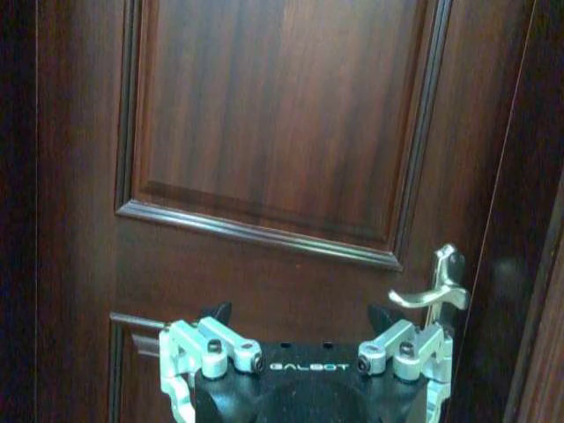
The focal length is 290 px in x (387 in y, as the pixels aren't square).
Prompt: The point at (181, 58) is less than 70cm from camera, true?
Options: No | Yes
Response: Yes

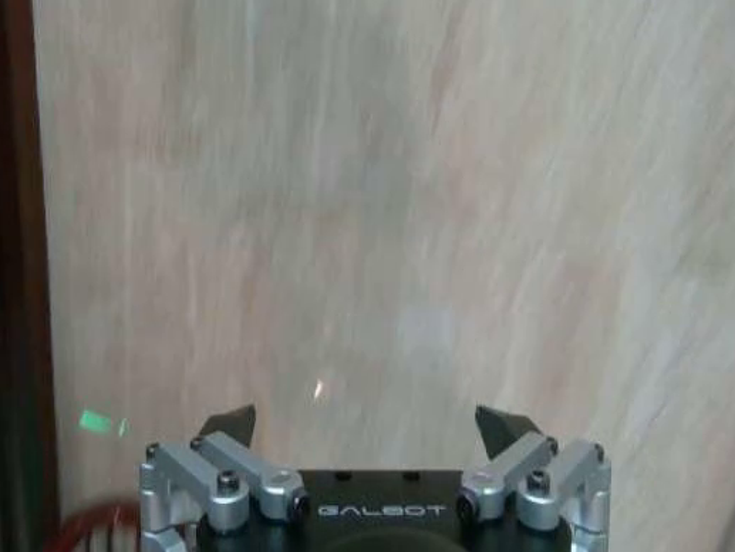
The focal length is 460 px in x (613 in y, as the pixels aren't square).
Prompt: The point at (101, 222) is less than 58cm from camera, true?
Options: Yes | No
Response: Yes

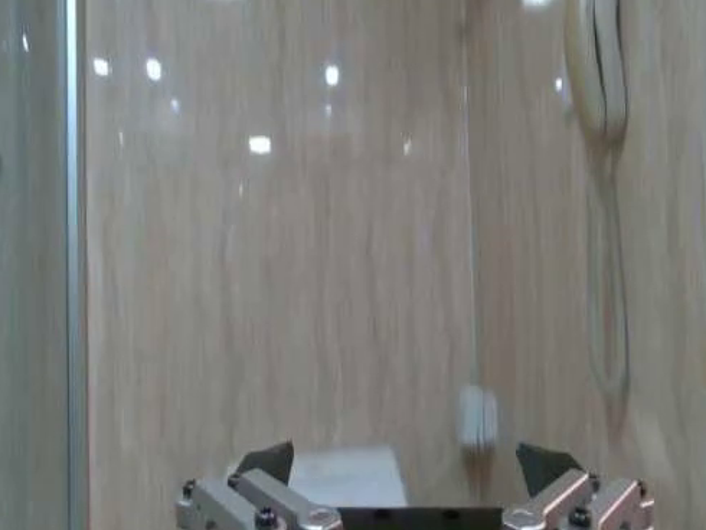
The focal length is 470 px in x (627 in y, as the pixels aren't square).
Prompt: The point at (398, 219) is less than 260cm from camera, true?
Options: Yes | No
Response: Yes

